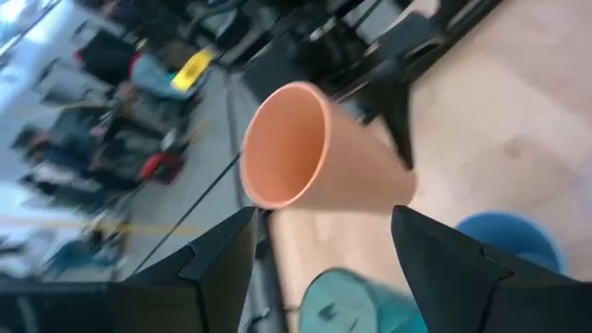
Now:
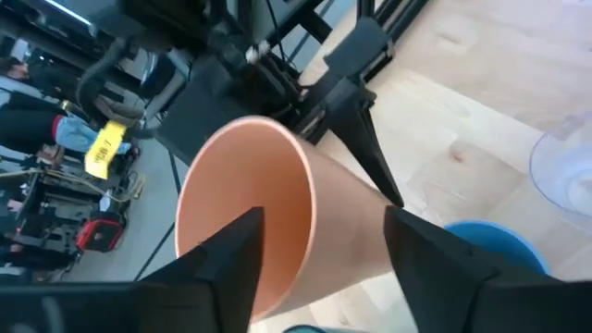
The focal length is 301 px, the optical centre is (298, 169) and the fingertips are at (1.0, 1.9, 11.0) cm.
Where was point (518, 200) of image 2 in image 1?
[567, 201]
